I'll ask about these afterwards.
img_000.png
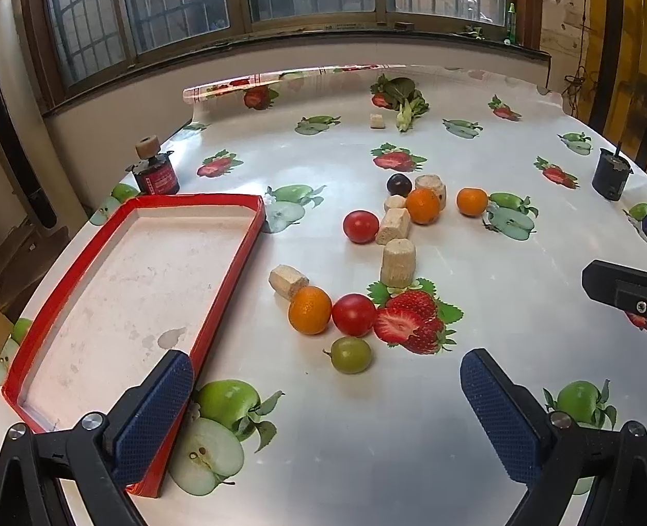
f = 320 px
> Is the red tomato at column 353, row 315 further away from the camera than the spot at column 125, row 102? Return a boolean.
False
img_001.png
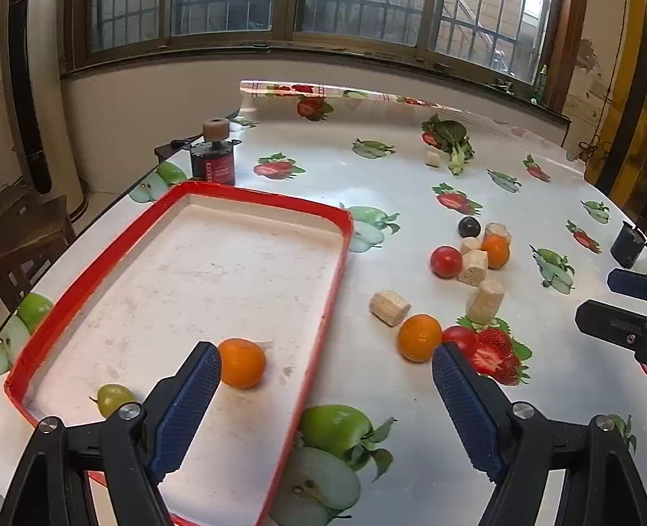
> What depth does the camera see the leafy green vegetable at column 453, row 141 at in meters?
~0.559m.
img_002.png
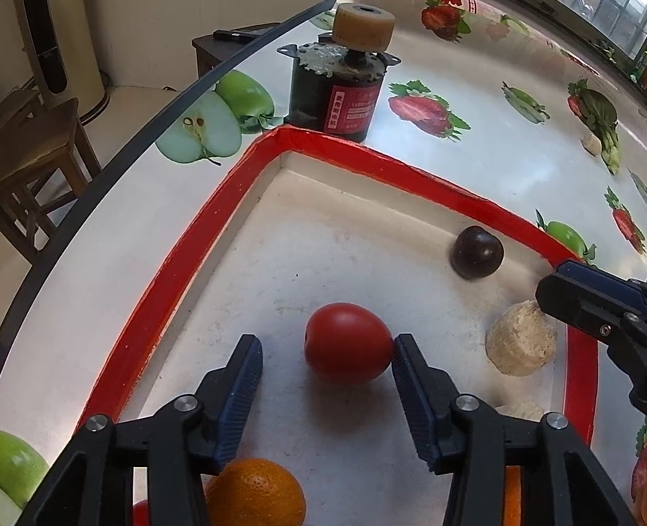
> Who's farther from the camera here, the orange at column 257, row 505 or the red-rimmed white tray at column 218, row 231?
The red-rimmed white tray.
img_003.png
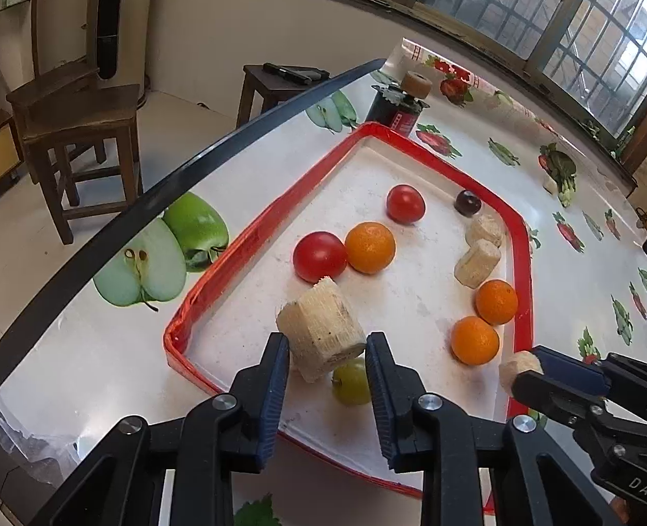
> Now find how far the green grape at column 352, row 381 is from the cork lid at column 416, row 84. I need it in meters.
~0.310m.
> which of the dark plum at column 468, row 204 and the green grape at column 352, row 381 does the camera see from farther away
The dark plum.
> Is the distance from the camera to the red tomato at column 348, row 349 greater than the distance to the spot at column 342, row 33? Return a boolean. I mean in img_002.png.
False
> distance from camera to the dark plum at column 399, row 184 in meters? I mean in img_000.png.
~0.343m.
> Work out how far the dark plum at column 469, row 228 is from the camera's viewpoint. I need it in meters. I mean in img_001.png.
~0.351m.
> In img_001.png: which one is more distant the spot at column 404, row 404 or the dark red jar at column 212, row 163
The dark red jar at column 212, row 163.
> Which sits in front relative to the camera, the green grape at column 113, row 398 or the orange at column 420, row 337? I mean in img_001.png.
The green grape.
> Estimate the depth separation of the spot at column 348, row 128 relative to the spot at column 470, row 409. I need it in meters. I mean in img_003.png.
~0.171m.
